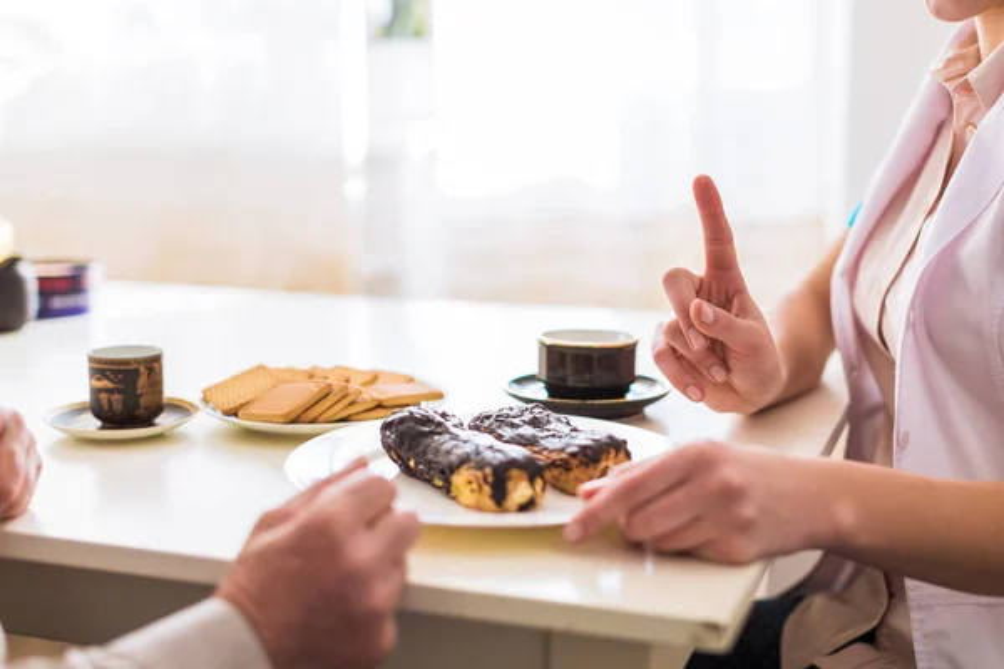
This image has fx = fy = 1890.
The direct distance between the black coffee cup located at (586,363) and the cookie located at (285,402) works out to 0.24 m.
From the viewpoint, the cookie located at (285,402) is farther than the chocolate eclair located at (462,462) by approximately 0.22 m.
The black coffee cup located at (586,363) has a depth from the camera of 1.50 m.
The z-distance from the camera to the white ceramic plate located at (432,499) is 1.24 m.
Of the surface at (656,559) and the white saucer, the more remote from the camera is the white saucer.
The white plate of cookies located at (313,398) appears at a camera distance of 1.44 m.
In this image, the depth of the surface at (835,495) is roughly 1.22 m.
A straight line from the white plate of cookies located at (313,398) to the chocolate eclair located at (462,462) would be 0.25 m long.
